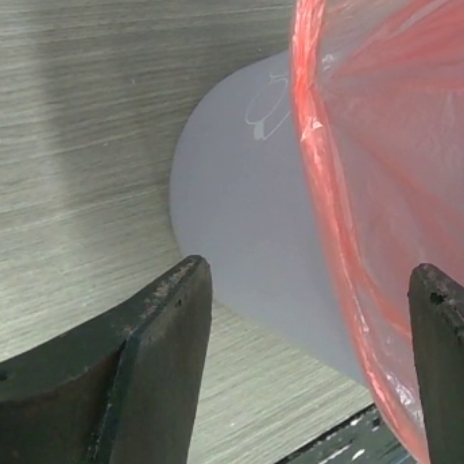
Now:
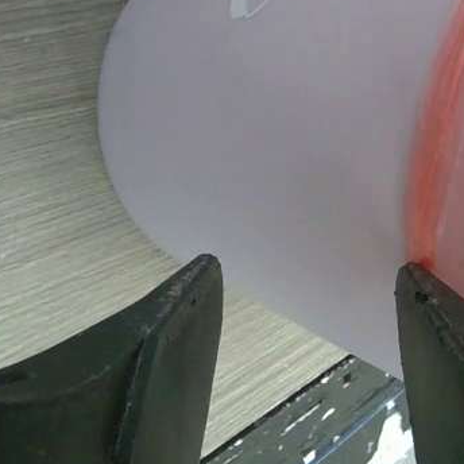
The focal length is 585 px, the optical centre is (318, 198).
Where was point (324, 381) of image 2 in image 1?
[353, 423]
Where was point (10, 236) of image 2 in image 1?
[90, 290]
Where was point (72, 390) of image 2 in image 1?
on the gripper
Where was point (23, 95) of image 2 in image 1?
[102, 184]
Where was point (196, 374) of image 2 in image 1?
on the gripper
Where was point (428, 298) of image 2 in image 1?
on the gripper
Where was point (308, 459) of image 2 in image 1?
out of view
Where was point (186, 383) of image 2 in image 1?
on the gripper
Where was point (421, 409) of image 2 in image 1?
on the gripper
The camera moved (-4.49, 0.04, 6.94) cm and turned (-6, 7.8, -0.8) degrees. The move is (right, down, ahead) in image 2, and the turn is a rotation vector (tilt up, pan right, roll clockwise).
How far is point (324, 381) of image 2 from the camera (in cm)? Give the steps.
Same point in image 1: (353, 423)
Lens distortion: small
Corrected for the turn = (353, 423) rotated by (6, -7.8, 0.8) degrees = (271, 355)
Disparity in x = 271 − 324 = -53 px
Pixels from centre = 271 − 318 = -47 px
Depth = (focal length × move right − pixels from centre × move ahead) ÷ disparity = (585 × (-4.49) − (-47) × 6.94) ÷ (-53) = (-2626.65 − (-326.18)) ÷ (-53) = -2300.47 ÷ (-53) = 43.4 cm
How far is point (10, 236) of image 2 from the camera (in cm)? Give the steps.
Same point in image 1: (90, 290)
Lens distortion: small
Corrected for the turn = (90, 290) rotated by (6, -7.8, 0.8) degrees = (-5, 228)
Disparity in x = -5 − 10 = -15 px
Pixels from centre = -5 − 318 = -323 px
Depth = (focal length × move right − pixels from centre × move ahead) ÷ disparity = (585 × (-4.49) − (-323) × 6.94) ÷ (-15) = (-2626.65 − (-2241.62)) ÷ (-15) = -385.03 ÷ (-15) = 25.7 cm
